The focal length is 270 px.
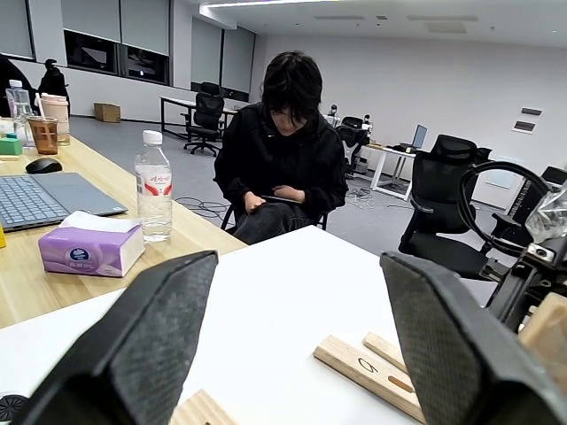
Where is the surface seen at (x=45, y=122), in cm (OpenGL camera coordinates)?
(-81.5, 36.6, -88.3)

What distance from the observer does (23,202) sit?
0.590 meters

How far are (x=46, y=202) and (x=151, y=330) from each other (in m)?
0.772

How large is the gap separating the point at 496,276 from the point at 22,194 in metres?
0.905

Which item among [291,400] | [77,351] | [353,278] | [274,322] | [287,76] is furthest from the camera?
[287,76]

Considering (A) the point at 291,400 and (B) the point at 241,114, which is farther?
(B) the point at 241,114

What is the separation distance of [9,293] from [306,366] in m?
0.437

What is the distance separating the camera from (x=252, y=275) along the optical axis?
507 millimetres

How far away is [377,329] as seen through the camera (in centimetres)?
44.6

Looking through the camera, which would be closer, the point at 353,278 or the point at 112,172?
the point at 353,278

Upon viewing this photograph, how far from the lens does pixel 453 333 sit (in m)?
0.056

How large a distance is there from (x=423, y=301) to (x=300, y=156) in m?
1.017

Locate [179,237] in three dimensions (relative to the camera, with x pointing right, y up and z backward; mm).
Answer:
(-255, -11, -607)

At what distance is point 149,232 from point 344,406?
471mm

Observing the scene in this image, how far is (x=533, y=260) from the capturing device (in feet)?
0.637

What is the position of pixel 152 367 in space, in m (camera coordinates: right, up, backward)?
(-0.031, -0.030, -0.060)

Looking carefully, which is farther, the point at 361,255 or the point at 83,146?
the point at 83,146

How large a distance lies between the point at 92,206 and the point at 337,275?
1.950ft

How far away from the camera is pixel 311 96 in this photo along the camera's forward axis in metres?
0.916

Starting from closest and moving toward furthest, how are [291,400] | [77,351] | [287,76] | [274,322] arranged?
[77,351] → [291,400] → [274,322] → [287,76]

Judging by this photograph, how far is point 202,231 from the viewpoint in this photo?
65.6cm

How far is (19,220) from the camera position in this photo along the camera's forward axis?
52.7 centimetres

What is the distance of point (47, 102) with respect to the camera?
97.2 cm
